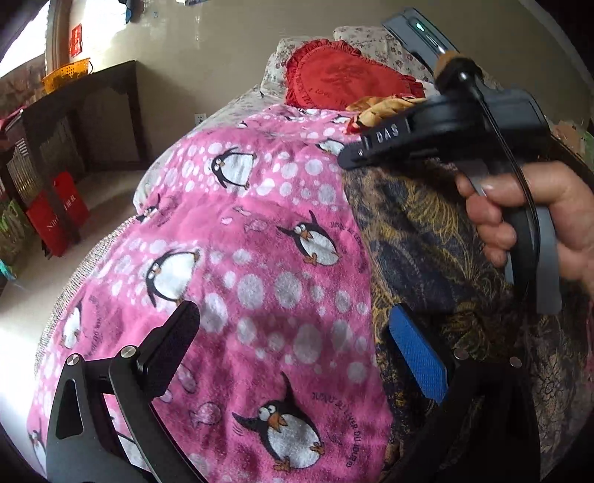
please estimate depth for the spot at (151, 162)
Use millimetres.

1310 millimetres.

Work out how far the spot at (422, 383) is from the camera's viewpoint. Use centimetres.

7 centimetres.

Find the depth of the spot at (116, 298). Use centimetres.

13 centimetres.

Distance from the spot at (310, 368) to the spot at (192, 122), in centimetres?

146 centimetres.

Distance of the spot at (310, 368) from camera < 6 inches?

Yes.

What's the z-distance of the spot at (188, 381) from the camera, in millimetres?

101 millimetres.

